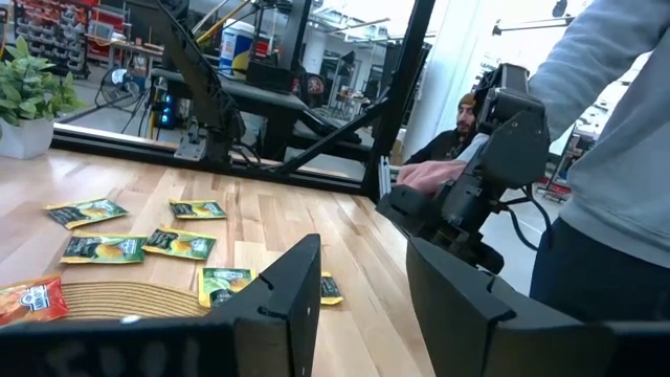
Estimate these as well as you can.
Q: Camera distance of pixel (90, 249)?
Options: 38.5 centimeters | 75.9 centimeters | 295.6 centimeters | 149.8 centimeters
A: 38.5 centimeters
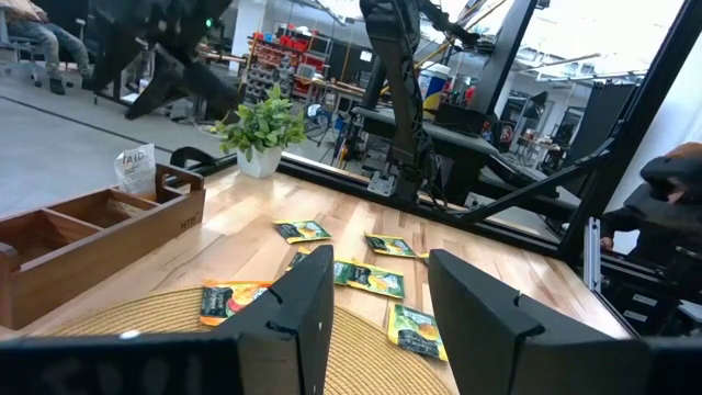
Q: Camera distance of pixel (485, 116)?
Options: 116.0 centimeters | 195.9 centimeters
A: 116.0 centimeters
